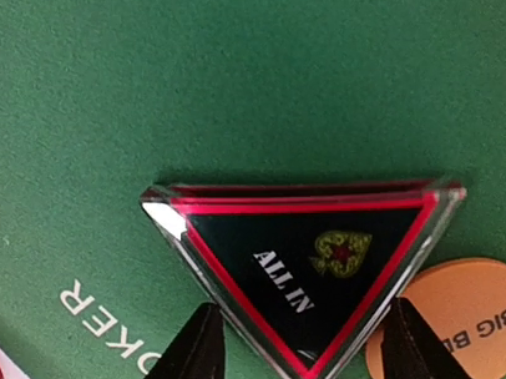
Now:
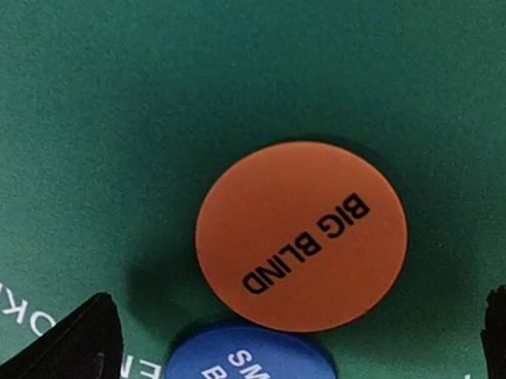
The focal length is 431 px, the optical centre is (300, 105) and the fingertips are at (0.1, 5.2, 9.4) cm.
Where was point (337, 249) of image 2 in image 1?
[483, 345]
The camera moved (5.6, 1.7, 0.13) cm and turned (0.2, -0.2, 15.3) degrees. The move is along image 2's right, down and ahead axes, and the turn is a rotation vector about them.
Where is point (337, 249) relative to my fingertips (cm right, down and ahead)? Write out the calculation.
Match in image 1: (483, 345)
Lens distortion: too large to triangulate
Estimated depth ≈ 9.5 cm
Right of the camera = (x - centre x) * depth / focal length = (337 - 300) * 9.5 / 431 = 0.8 cm
Down from the camera = (y - centre y) * depth / focal length = (249 - 105) * 9.5 / 431 = 3.2 cm
From the fingertips = (right, down, depth) - fingertips = (0.8, 3.2, 9.5) - (0.1, 5.2, 9.4) = (0.7, -2.0, 0.1) cm
Between the fingers? maybe
